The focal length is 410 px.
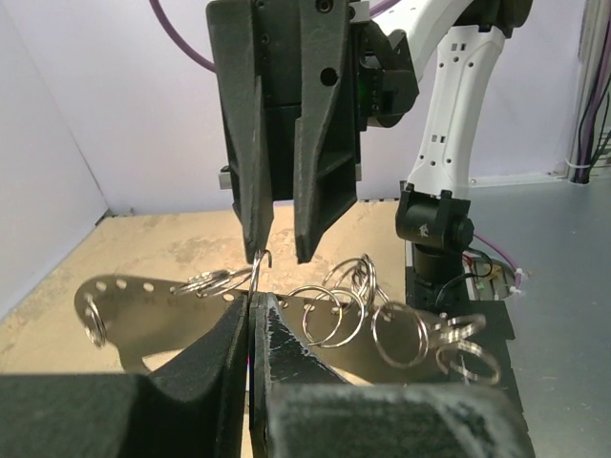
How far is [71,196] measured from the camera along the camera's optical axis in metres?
0.923

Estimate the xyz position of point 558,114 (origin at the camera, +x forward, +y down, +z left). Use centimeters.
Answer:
(72.6, -19.6, -42.9)

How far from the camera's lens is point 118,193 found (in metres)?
1.009

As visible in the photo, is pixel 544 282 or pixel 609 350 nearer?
pixel 609 350

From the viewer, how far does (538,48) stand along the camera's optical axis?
0.674 meters

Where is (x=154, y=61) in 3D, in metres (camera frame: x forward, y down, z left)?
(0.794, -0.332, 0.301)

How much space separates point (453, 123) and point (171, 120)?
60.2cm

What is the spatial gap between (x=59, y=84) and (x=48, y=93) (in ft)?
0.125

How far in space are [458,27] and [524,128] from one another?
357 millimetres

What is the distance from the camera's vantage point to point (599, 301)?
0.526m

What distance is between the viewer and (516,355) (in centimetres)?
48.1

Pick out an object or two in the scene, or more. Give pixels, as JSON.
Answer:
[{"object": "keyring", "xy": [144, 324]}]

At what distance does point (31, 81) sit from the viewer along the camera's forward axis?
0.830m

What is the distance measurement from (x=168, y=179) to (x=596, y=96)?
0.840 m

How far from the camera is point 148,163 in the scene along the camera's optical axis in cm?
93.8

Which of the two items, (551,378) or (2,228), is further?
(2,228)

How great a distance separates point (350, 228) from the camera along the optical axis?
0.760 metres
